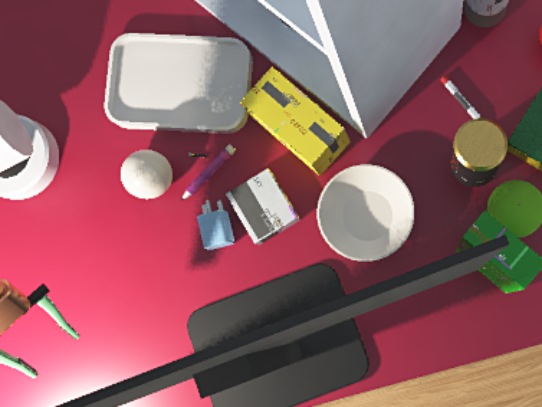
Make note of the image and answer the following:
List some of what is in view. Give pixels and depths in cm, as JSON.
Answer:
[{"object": "can", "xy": [478, 151], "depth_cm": 81.8}, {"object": "marker", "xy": [209, 170], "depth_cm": 100.5}, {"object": "monitor", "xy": [217, 322], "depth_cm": 97.3}, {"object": "box", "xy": [295, 121], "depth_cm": 92.3}]

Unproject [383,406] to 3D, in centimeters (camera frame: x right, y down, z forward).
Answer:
(26.6, 48.4, 161.7)

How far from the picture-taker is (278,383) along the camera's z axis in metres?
0.942

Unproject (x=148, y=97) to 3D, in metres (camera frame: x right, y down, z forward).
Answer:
(-0.168, -0.151, 1.051)

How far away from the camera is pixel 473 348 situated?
0.899m

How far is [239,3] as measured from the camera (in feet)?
3.370

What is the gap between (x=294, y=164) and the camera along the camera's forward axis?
0.993 meters

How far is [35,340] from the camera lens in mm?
1037

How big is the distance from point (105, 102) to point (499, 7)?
1.847ft

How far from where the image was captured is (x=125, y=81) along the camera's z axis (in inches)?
41.84

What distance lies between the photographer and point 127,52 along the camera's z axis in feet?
3.507

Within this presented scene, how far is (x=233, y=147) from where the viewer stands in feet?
3.317

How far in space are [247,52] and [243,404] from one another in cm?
48.8
